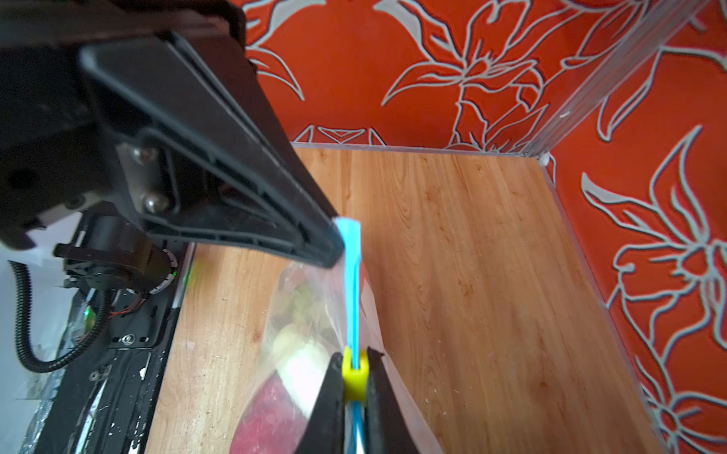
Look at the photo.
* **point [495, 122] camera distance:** 0.579 m
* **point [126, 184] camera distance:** 0.084 m
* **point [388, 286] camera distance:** 0.434 m
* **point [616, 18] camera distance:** 0.409 m
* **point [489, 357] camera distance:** 0.400 m
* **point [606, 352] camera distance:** 0.422 m
